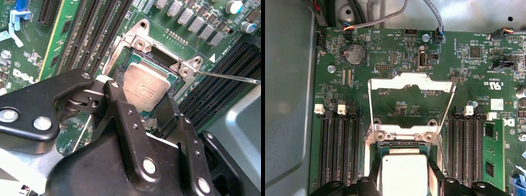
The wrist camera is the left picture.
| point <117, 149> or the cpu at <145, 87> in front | Point <117, 149>. |
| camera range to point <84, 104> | 10.4 cm. |
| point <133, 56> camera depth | 13.5 cm. |
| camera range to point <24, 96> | 6.5 cm. |
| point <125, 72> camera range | 13.8 cm. |
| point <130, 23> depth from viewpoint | 12.6 cm. |
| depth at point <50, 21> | 12.2 cm. |
